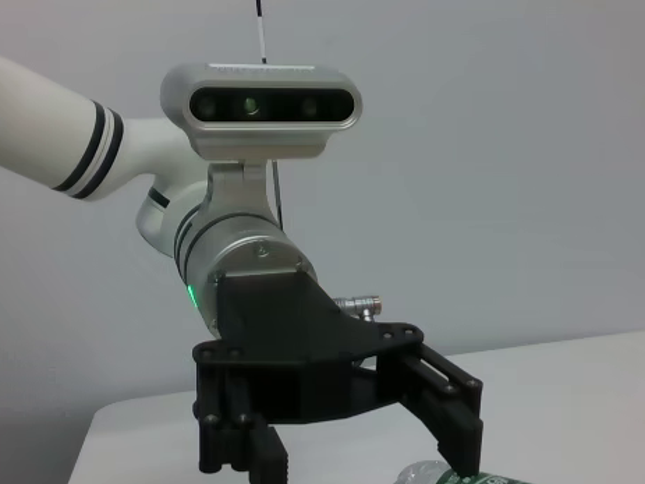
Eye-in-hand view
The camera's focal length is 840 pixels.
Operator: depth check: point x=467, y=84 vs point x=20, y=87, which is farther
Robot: Point x=467, y=84
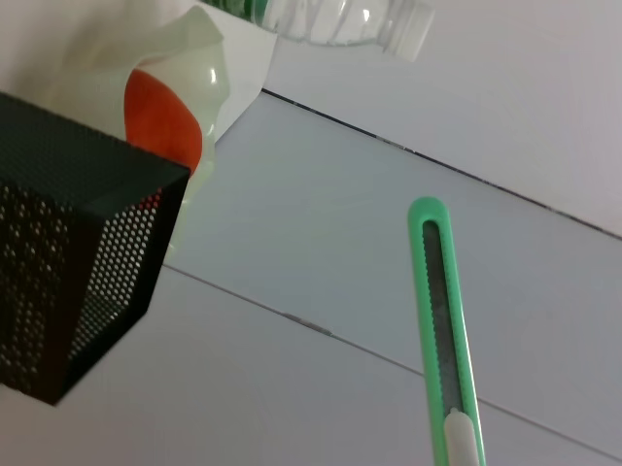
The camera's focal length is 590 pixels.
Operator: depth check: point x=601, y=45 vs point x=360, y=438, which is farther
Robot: Point x=601, y=45
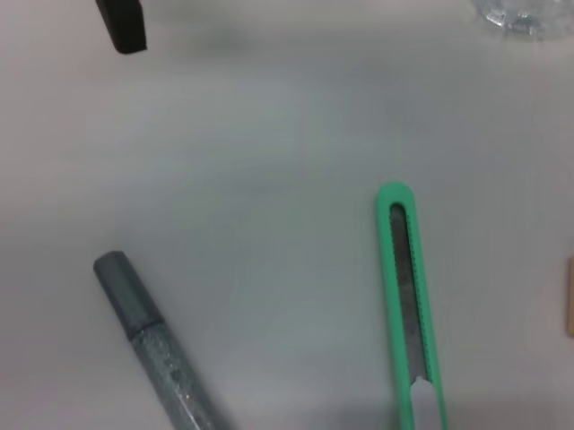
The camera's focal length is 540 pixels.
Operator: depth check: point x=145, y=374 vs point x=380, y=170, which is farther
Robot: Point x=380, y=170
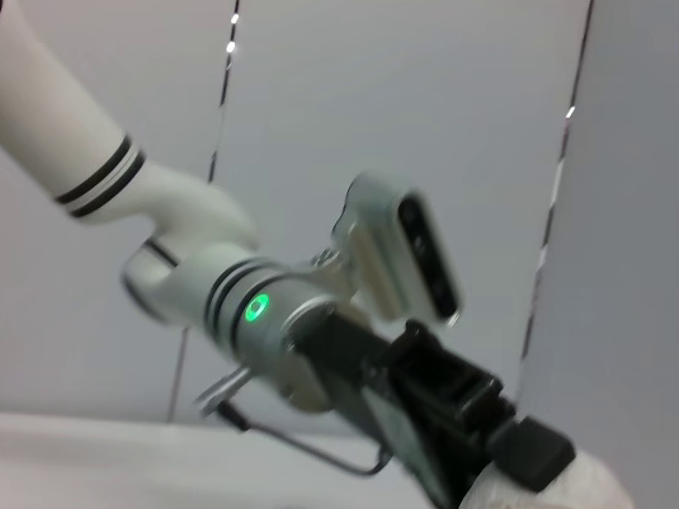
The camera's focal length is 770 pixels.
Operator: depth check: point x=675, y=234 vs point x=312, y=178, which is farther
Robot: Point x=312, y=178
